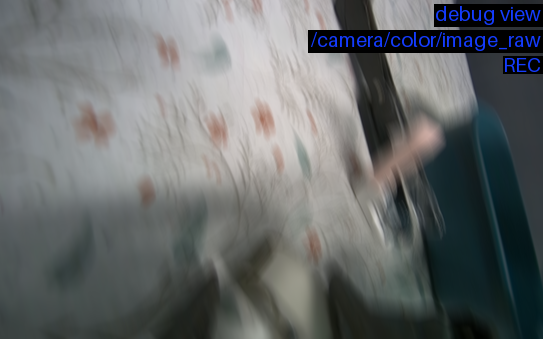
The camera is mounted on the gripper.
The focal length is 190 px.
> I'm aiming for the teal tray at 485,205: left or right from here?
right
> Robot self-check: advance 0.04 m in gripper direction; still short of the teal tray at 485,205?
yes
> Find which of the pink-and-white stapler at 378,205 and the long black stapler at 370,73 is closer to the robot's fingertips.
the pink-and-white stapler
